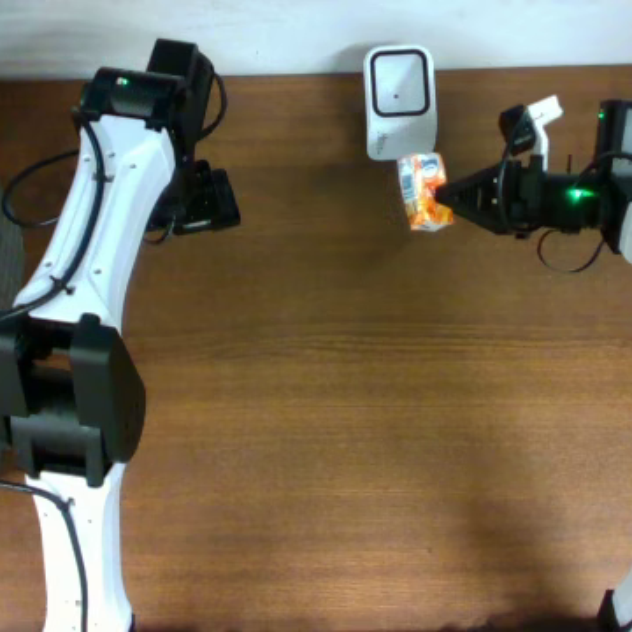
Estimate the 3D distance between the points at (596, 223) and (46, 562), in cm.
55.2
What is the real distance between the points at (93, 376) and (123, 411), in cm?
4.7
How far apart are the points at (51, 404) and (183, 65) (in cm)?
32.4
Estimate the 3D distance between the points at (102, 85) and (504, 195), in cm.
40.5
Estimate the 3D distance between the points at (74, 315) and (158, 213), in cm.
26.4
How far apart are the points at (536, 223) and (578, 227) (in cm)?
5.1
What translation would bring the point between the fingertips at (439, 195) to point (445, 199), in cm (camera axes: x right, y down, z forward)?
0.5, 0.4, -0.5
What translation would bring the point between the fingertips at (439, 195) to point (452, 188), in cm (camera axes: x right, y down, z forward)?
1.2, -0.6, -0.6
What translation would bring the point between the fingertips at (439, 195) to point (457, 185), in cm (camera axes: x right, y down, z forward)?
1.7, -1.0, -0.8
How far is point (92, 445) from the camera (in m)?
0.559
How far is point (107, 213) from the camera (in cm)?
57.0
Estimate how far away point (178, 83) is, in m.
0.630
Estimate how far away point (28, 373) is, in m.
0.575
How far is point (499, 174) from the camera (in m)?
0.810
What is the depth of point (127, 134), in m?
0.604
